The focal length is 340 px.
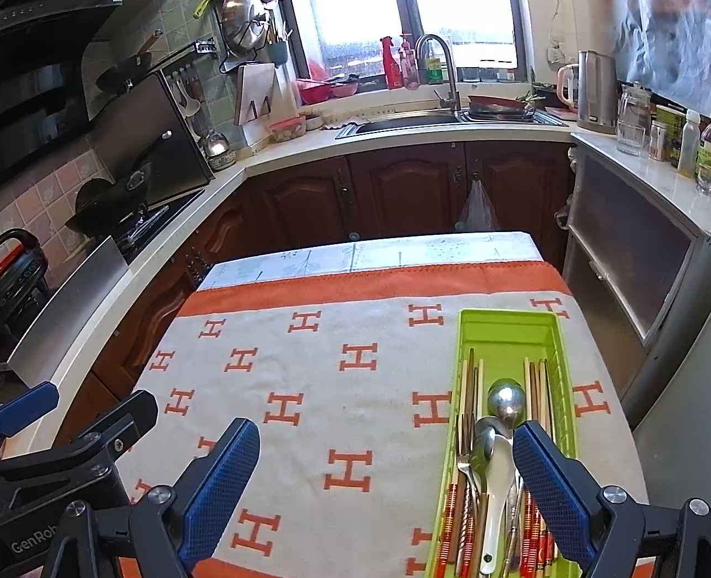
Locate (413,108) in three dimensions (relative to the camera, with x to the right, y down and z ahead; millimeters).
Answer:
(243, -837, 1370)

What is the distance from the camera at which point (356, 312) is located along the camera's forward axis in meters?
0.520

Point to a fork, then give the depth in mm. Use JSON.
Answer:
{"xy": [463, 452], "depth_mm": 300}

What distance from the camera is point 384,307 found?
0.513 m

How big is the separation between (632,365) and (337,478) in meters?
0.749

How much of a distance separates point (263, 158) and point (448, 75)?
2.910 ft

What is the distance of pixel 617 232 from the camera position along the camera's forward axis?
66.3cm

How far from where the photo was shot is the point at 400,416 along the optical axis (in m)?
0.362

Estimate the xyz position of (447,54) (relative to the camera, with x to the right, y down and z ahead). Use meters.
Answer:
(0.332, -0.953, 1.073)

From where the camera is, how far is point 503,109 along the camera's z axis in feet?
3.292

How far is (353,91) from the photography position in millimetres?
1393

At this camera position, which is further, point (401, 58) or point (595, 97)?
point (401, 58)

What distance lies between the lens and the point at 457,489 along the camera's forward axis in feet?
0.899

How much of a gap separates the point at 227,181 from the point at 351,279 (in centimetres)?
66.8

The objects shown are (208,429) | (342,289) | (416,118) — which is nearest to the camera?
(208,429)

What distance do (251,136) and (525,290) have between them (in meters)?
1.177

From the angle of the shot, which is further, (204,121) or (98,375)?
(204,121)

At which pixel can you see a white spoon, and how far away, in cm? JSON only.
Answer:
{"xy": [498, 485], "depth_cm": 26.0}

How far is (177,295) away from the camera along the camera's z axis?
29.59 inches

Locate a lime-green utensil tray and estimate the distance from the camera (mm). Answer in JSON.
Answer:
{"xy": [509, 327], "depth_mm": 390}
